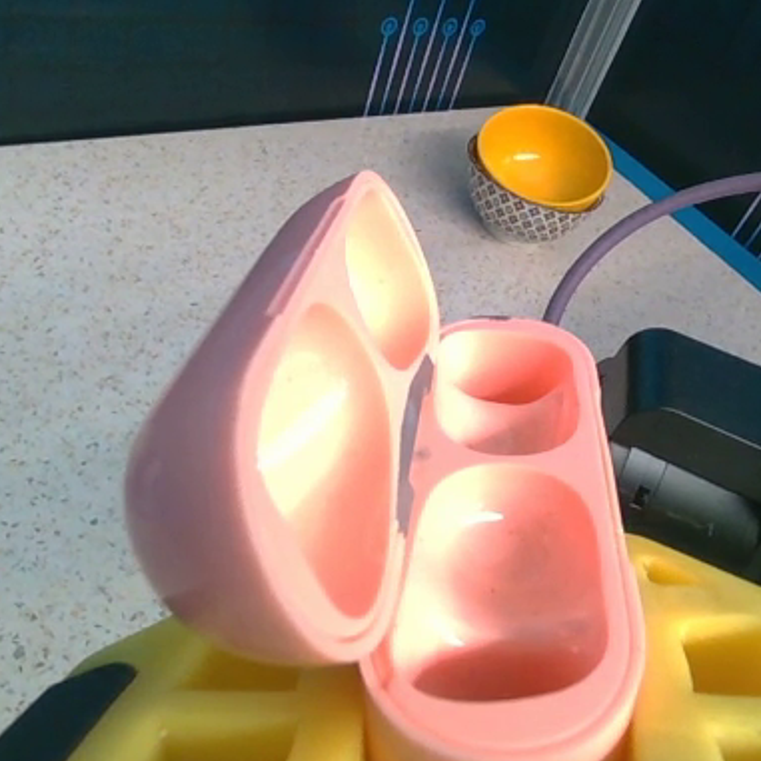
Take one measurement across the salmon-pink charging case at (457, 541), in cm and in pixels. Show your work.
True span ~ 4.2 cm
Endpoints: (204, 338), (638, 685)
Span in pixels = sqrt((638 - 204)**2 + (685 - 338)**2) = 556 px
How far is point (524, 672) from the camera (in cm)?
6.5
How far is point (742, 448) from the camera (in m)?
0.20
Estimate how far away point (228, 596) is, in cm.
5.0
